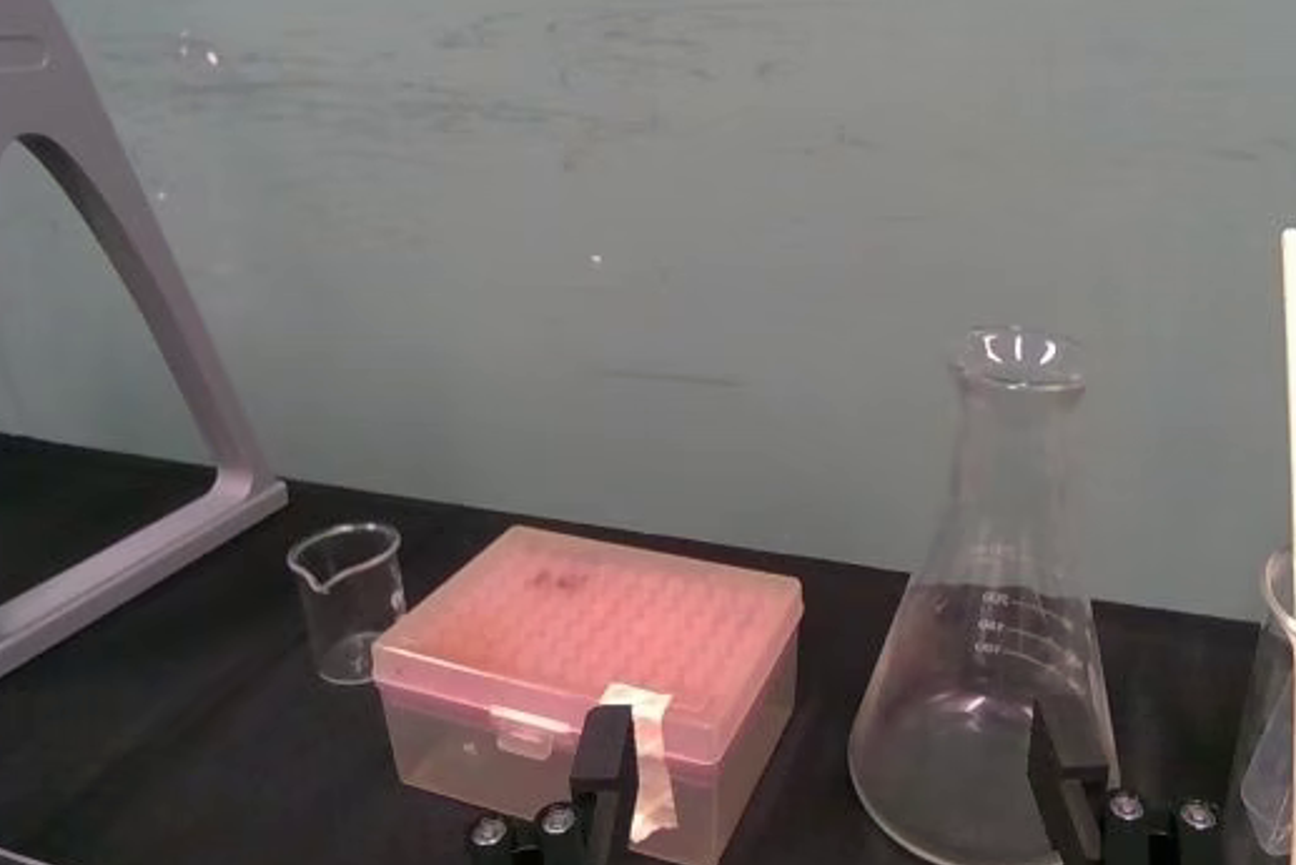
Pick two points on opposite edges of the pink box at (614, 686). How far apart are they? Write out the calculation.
Actual span ≈ 12.7 cm
Opposite edges: (397, 623), (780, 734)
Apparent span = √((780 - 397)² + (734 - 623)²) = 399 px
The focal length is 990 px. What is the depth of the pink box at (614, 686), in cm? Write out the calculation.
Distance from the camera = focal length × actual span / apparent span = 990 × 12.7 / 399 = 31.5 cm
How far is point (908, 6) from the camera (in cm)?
59.4
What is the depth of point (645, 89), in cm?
66.0
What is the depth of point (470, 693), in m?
0.29
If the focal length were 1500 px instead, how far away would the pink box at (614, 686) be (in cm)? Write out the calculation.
Distance from the camera = focal length × actual span / apparent span = 1500 × 12.7 / 399 = 47.7 cm
